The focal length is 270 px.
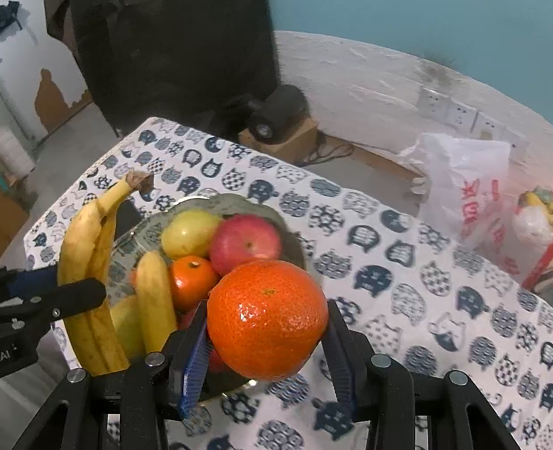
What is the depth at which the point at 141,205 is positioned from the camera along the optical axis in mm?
413

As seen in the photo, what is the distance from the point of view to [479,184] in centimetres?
52.8

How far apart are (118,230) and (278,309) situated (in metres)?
0.379

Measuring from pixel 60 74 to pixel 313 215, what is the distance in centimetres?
259.0

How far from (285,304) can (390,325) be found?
0.630ft

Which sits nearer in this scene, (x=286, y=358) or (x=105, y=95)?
(x=286, y=358)

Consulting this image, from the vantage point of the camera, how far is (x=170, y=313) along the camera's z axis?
0.218 meters

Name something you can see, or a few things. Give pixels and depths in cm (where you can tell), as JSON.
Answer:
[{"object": "smaller mandarin", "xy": [192, 281], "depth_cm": 25.7}, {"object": "yellow-green pear", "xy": [189, 233], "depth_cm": 28.9}, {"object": "tabletop", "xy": [478, 308], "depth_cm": 23.2}, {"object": "red apple", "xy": [245, 243], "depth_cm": 26.1}, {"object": "orange mandarin", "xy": [266, 319], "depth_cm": 8.7}, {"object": "glass bowl", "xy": [293, 238]}]

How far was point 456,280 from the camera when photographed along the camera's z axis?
252 mm

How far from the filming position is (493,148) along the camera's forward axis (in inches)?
20.32

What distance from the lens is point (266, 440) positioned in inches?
7.12

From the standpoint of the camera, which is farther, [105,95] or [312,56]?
[312,56]

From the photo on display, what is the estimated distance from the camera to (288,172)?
1.217 ft

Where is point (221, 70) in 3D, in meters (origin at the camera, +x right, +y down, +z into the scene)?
(-0.158, -0.457, 0.704)

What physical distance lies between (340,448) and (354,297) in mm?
149

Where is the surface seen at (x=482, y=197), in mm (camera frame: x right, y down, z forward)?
(520, -78, 542)

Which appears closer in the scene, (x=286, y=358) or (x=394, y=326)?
(x=286, y=358)

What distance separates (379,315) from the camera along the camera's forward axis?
0.781 ft
